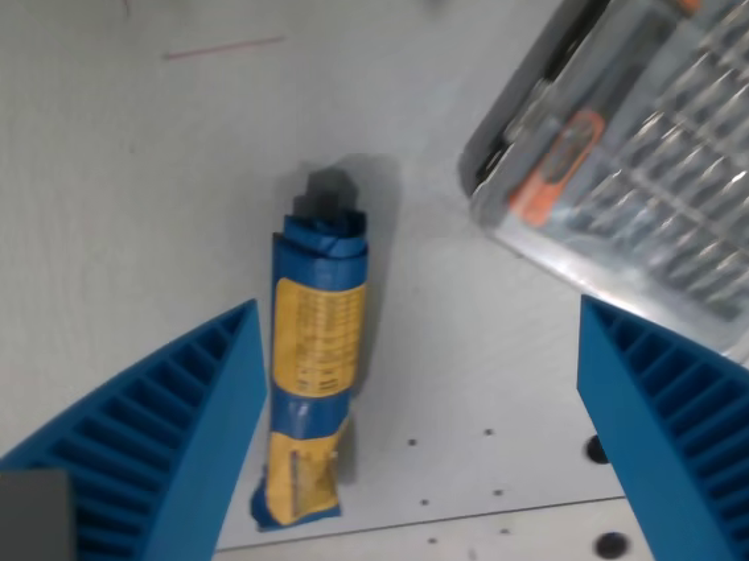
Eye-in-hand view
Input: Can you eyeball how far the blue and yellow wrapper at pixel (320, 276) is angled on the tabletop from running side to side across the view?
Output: 84 degrees
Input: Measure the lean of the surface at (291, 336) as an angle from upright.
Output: 55 degrees
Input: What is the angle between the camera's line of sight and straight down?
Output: 25 degrees
